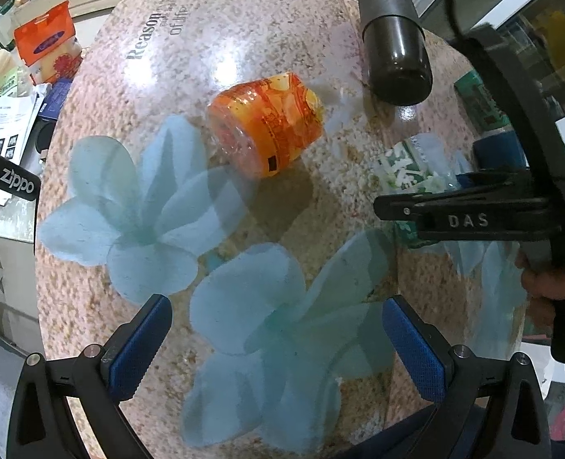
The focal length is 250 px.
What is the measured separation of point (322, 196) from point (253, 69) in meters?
0.137

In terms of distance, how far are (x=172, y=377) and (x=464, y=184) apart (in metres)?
0.285

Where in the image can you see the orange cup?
[266, 125]

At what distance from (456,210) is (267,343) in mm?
155

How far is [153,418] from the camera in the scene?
0.147m

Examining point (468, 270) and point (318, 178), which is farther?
point (468, 270)

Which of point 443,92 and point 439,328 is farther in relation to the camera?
point 443,92

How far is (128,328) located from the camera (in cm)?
7.9

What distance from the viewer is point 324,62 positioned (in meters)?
0.221

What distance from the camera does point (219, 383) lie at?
165 mm

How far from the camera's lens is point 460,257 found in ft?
0.754

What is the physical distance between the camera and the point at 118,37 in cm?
17.5

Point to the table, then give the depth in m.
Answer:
(245, 35), 0.207 m

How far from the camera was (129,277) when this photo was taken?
6.32 inches

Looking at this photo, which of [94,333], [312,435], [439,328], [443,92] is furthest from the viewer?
[443,92]

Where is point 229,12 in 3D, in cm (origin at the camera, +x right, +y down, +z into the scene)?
(-6.1, -25.1, 20.7)

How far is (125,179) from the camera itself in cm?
16.8

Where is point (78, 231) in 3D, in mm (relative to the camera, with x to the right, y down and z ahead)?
(-163, 3, 154)
